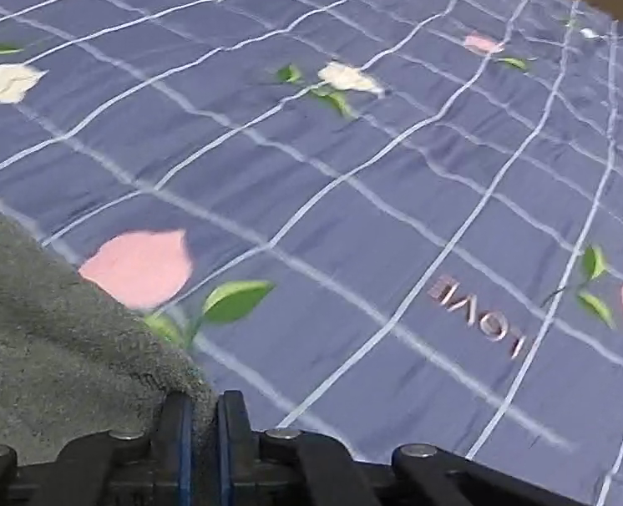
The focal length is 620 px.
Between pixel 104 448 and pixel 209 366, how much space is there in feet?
0.505

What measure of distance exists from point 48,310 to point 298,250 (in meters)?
0.162

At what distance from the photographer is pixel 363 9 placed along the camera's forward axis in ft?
1.769

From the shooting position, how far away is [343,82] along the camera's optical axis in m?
0.432

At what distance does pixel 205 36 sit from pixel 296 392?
0.941 ft

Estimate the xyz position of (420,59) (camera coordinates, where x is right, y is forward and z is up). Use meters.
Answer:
(0.094, 0.498, 0.159)

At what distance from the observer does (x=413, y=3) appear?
588 mm

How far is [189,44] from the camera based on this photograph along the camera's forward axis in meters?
0.417

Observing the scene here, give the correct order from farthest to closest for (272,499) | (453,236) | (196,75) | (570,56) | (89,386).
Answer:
(570,56) > (196,75) > (453,236) > (89,386) > (272,499)

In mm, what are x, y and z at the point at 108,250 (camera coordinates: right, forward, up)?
(-90, 270, 1)

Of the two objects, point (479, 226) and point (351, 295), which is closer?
point (351, 295)

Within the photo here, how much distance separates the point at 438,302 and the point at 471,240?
2.38 inches

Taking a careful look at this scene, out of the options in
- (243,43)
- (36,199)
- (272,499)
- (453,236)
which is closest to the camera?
(272,499)

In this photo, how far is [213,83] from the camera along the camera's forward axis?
15.24 inches

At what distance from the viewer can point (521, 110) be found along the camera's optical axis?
1.602 ft

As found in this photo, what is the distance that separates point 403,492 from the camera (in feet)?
0.290

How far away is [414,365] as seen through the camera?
27.9cm

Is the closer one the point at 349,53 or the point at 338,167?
the point at 338,167

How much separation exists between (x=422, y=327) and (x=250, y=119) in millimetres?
164

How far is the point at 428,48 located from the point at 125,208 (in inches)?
13.25

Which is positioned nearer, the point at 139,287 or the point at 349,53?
the point at 139,287

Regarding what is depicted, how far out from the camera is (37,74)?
1.146 feet

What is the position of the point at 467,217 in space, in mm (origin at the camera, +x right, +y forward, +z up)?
(94, 367, 21)
